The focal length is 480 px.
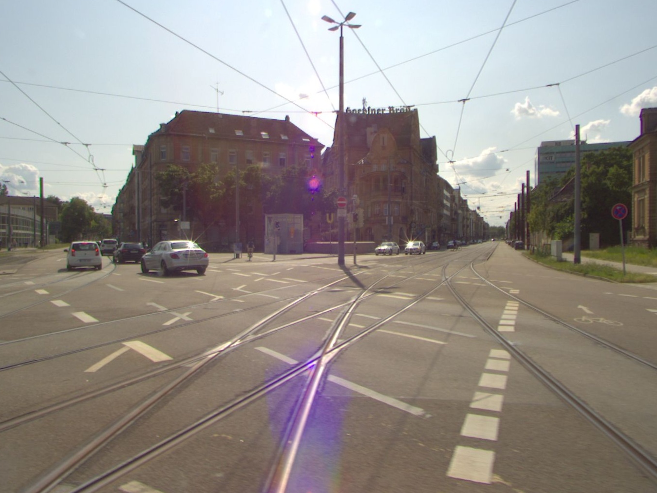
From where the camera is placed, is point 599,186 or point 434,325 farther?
point 599,186

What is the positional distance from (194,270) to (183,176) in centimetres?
3636

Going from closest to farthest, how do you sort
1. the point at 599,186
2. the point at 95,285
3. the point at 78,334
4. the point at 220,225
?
the point at 78,334 → the point at 95,285 → the point at 599,186 → the point at 220,225

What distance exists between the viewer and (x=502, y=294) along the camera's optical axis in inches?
522

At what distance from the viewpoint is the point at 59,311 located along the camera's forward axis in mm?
9785

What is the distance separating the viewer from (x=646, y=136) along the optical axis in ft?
151

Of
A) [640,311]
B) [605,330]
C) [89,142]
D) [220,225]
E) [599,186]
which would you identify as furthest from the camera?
[220,225]

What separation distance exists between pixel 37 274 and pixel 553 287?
66.5ft

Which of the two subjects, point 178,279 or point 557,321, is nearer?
point 557,321

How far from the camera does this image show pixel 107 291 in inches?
523

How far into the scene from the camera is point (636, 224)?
50.1 meters

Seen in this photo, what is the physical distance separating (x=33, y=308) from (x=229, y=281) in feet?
23.1

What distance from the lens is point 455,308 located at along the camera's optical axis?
10536mm

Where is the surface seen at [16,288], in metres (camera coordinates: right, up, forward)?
(-9.76, -1.24, 14.52)

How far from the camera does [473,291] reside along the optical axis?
14.1 meters

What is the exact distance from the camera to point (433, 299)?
12153 mm

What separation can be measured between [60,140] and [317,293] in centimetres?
1397

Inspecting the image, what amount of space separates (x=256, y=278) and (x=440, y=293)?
7332 millimetres

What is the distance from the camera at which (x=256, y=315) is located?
9331mm

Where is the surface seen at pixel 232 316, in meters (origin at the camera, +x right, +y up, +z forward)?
(-1.89, -1.31, 9.31)

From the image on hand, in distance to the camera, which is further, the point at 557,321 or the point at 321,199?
the point at 321,199

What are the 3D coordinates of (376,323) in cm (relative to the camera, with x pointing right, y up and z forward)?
(85, -133, 870)

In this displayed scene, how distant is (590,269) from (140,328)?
2064 centimetres
